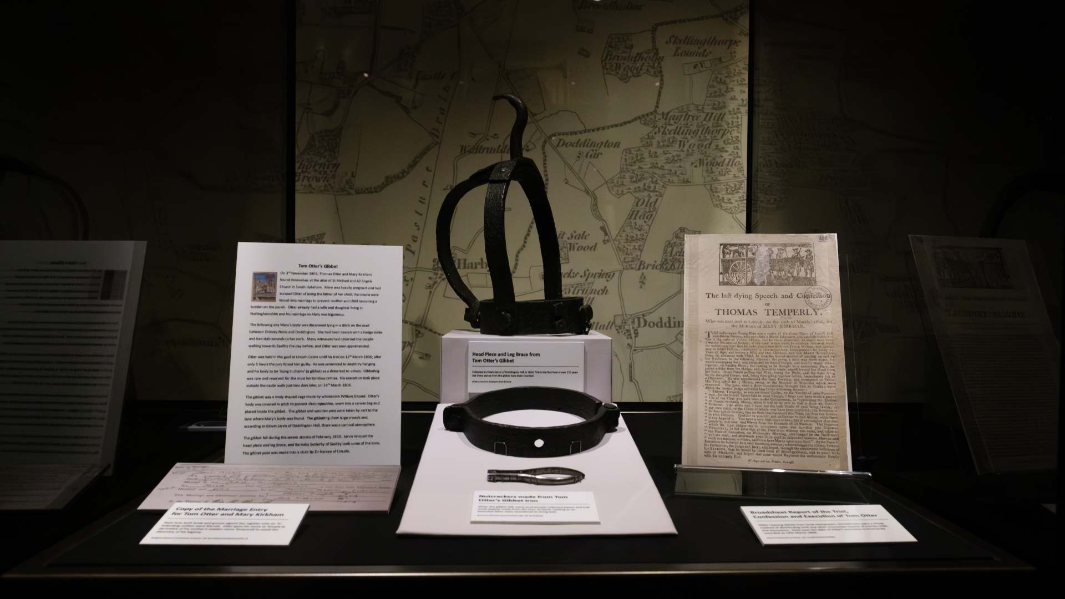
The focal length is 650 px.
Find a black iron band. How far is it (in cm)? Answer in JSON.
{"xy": [532, 434], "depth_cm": 83.1}
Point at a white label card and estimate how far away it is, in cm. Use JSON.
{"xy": [825, 524], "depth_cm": 72.2}
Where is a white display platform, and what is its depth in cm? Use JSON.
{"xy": [471, 476], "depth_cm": 78.6}
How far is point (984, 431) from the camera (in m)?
0.734
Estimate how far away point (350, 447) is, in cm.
85.5
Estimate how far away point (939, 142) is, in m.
0.798
